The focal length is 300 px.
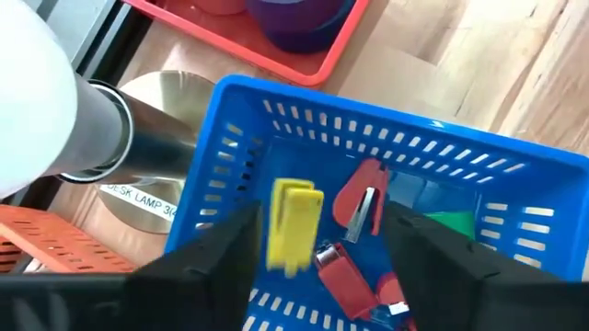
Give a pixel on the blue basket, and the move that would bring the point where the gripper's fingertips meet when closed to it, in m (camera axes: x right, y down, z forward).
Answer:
(369, 119), offset (0.020, -0.039, 0.013)

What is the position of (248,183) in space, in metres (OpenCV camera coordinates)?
(-0.027, 0.009, 0.168)

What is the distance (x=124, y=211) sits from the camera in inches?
6.69

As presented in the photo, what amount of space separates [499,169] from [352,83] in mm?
90

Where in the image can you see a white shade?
[27,92]

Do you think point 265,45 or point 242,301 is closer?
point 242,301

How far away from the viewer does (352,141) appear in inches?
5.95

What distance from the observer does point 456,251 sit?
69 millimetres

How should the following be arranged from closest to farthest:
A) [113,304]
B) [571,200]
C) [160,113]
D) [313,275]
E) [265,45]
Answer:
[113,304] → [571,200] → [160,113] → [313,275] → [265,45]

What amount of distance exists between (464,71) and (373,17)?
62mm

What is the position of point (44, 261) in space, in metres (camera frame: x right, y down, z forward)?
(-0.114, 0.042, 0.134)

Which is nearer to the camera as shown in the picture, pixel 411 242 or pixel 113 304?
pixel 113 304

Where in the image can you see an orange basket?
(46, 244)

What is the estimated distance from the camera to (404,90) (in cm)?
17.3

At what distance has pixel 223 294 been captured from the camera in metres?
0.07

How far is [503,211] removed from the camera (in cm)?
14.3

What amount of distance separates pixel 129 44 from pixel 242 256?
0.18m

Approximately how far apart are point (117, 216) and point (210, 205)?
6.9 centimetres

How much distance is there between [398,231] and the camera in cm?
9.4

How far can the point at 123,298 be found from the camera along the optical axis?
34 mm
